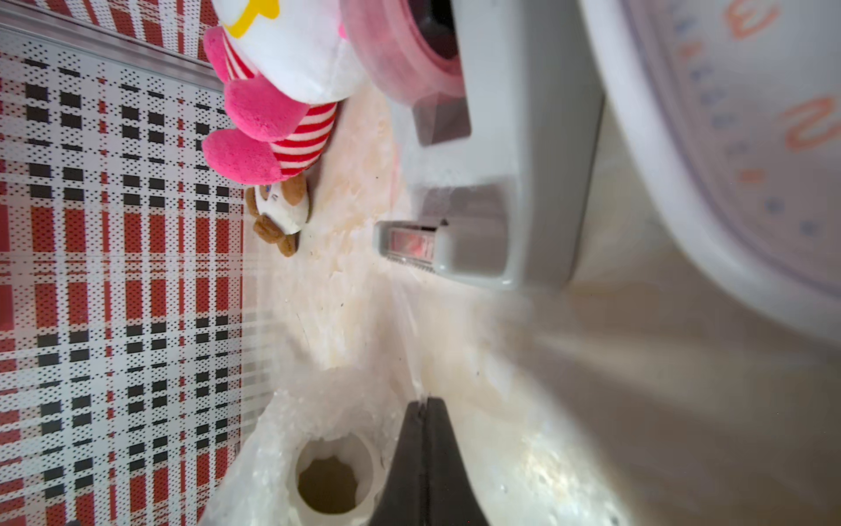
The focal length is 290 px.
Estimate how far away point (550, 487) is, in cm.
9.4
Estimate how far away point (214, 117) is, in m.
0.607
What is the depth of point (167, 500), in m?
0.616
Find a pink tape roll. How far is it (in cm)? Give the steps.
Position in the image: (410, 72)
Edge pixels: (371, 77), (420, 32)
Apparent span = √((420 - 371)² + (77 - 32)²) = 67 px
Actual span ≈ 1.8 cm
Distance from the camera = focal length × actual span / apparent span = 290 × 1.8 / 67 = 7.8 cm
